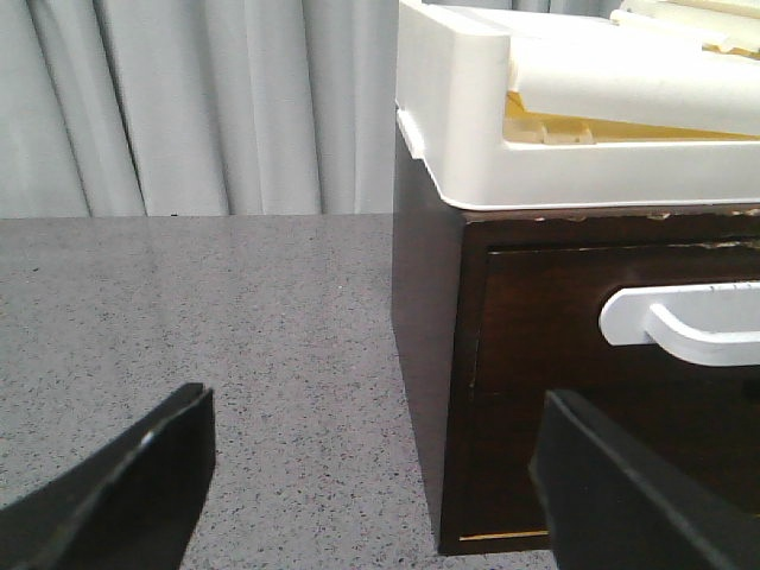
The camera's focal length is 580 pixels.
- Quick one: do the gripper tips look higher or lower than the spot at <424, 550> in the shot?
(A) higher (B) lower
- A
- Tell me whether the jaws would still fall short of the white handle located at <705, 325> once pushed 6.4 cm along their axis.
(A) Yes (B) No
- A
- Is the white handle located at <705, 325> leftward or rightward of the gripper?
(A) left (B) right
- B
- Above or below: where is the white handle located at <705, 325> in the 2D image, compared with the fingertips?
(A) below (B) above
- B
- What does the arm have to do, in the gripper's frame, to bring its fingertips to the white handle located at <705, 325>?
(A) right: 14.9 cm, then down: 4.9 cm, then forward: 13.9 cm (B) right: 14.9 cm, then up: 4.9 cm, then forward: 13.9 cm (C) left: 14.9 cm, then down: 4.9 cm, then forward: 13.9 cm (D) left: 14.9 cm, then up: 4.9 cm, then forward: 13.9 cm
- A
